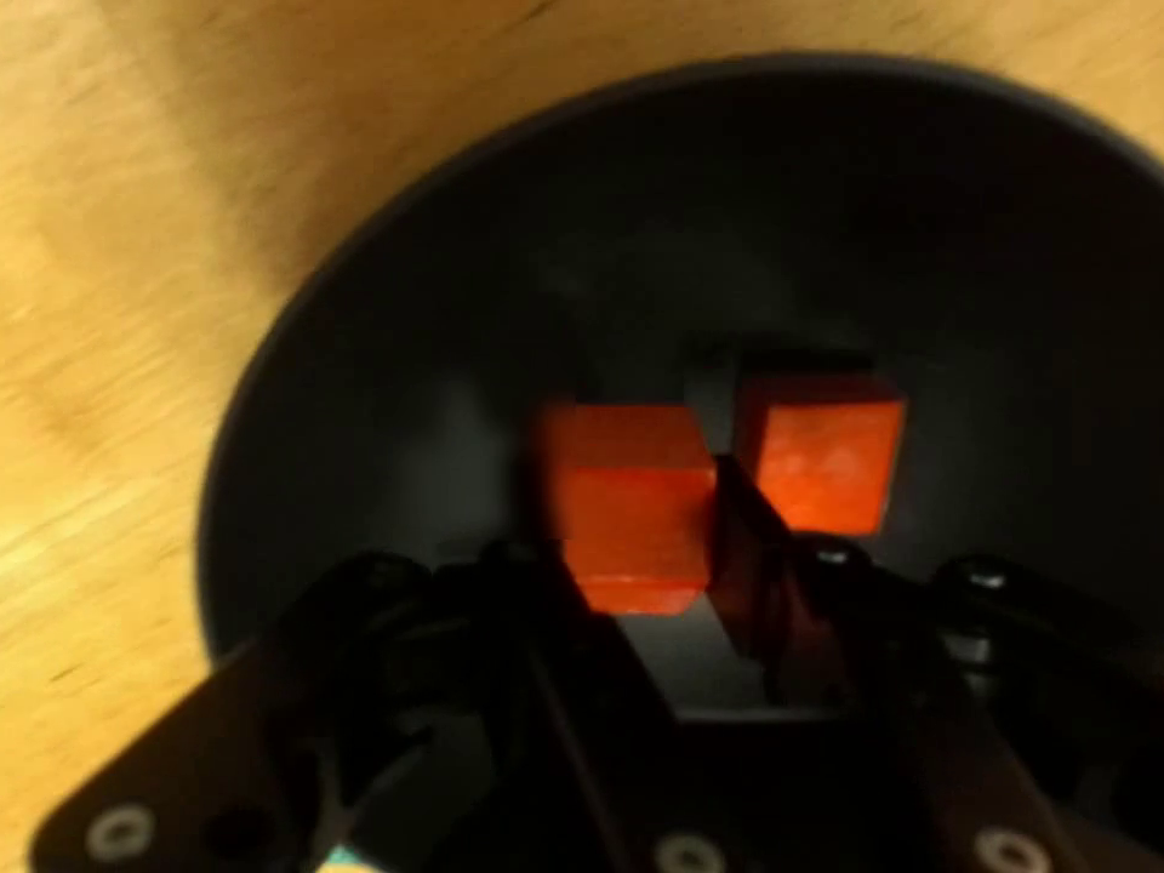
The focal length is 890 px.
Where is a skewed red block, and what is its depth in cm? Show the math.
Location: (629, 462)
Opposite edges: (627, 612), (629, 406)
Size in pixels = √((629 − 627)² + (612 − 406)²) = 206 px
Actual size ≈ 3.9 cm
Distance = focal length × actual size / size in pixels = 890 × 3.9 / 206 = 16.8 cm
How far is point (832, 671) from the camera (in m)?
0.102
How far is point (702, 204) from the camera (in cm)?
17.1
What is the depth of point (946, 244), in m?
0.166
